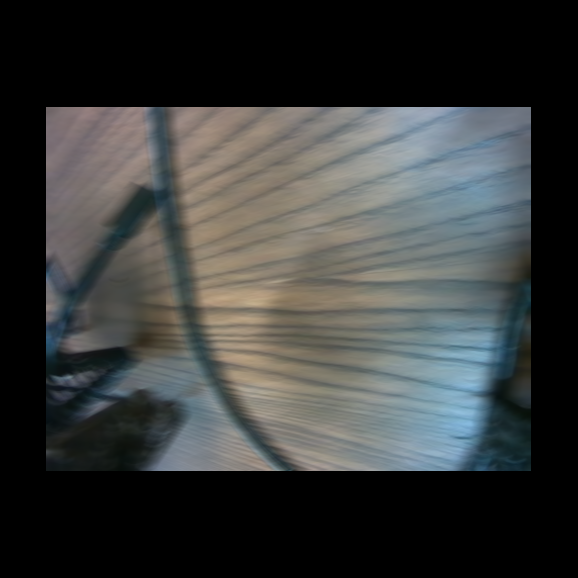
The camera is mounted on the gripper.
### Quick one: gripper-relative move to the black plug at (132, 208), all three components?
8.0 cm left; 4.5 cm up; 6.3 cm forward

